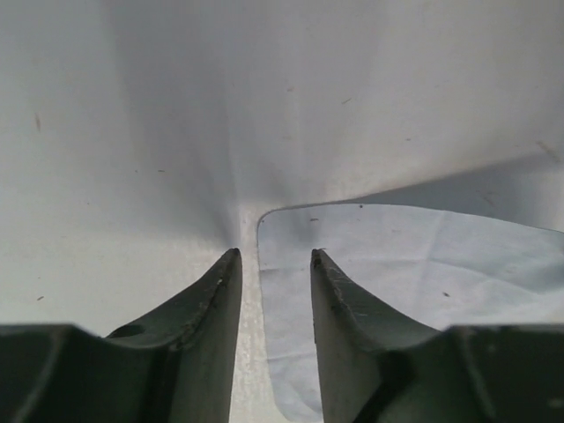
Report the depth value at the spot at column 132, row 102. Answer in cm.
around 12.1 centimetres
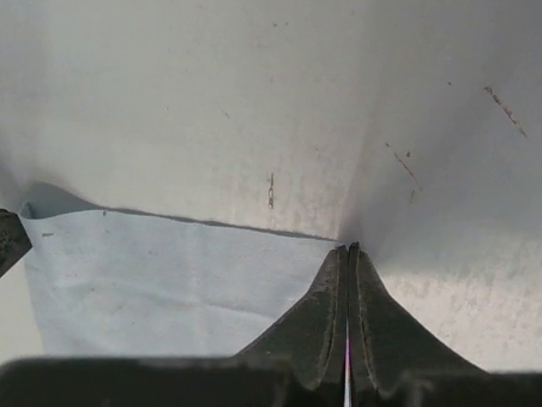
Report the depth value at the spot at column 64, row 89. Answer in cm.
around 16.1 centimetres
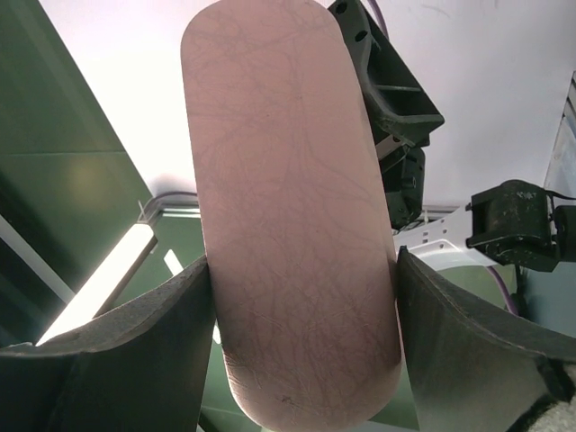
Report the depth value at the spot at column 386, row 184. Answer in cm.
around 34.8 centimetres
